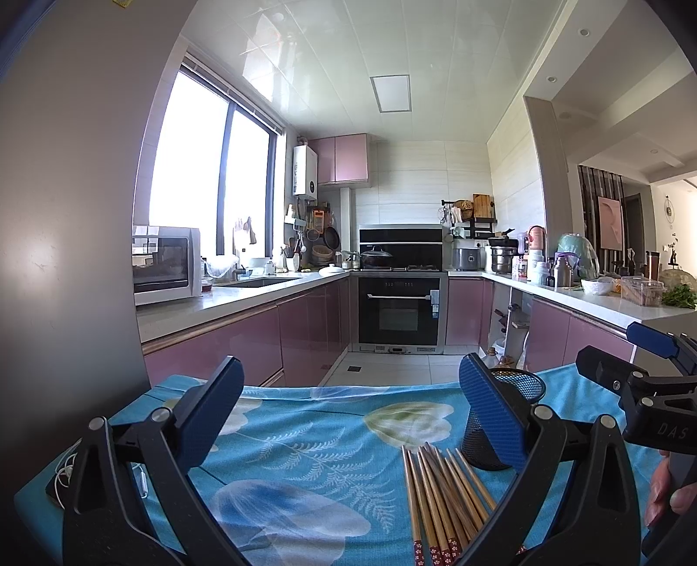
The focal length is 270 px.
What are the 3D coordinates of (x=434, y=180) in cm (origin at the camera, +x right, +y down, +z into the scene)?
(95.5, -115.6, 281.2)

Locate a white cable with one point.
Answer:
(65, 469)

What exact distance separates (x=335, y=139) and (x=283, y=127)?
665 mm

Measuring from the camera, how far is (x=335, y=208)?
3.057 m

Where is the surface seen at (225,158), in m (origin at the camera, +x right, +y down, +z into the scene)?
(-0.925, -0.909, 1.679)

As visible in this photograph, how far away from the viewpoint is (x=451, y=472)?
22.4 centimetres

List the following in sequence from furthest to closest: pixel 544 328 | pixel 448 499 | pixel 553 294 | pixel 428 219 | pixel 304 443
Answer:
pixel 428 219
pixel 544 328
pixel 553 294
pixel 304 443
pixel 448 499

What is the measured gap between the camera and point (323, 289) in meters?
1.836

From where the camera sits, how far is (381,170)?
2.933 metres

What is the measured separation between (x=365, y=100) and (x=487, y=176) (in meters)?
1.658

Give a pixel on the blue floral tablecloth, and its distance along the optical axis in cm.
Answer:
(304, 435), 30.6 cm

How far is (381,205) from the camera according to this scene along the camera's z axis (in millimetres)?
2979

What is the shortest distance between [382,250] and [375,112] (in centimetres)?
142.2

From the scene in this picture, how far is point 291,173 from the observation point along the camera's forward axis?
250.8cm

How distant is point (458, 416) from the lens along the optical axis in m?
0.336

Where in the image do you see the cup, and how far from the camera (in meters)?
[478,441], 0.233 meters

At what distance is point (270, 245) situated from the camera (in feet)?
8.158

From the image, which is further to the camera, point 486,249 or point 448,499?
point 486,249

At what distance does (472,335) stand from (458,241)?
3.443 feet

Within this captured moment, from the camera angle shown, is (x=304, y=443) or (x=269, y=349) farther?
(x=269, y=349)
